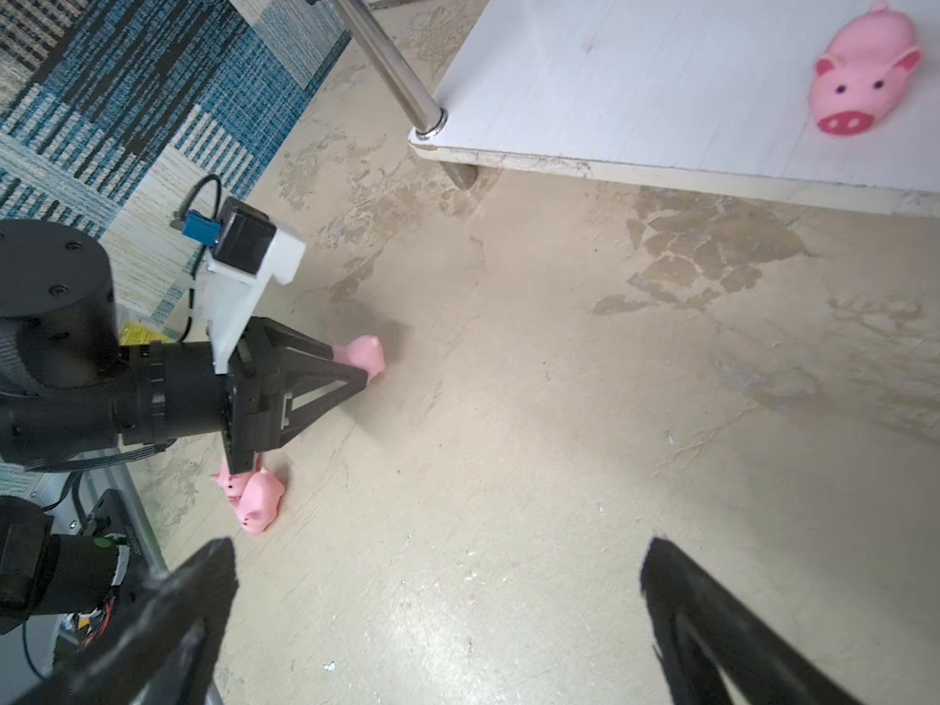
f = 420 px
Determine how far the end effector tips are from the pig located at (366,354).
0.255m.
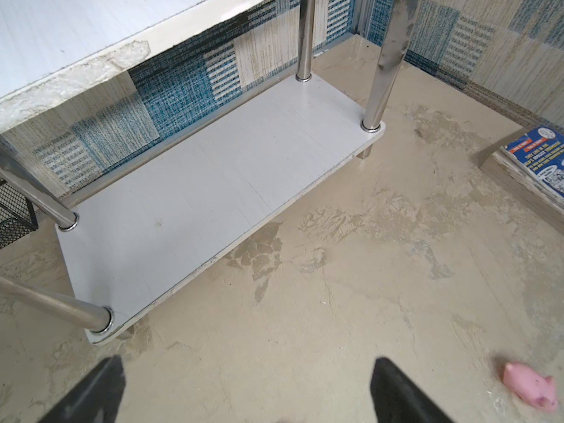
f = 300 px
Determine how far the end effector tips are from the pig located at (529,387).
0.397m.
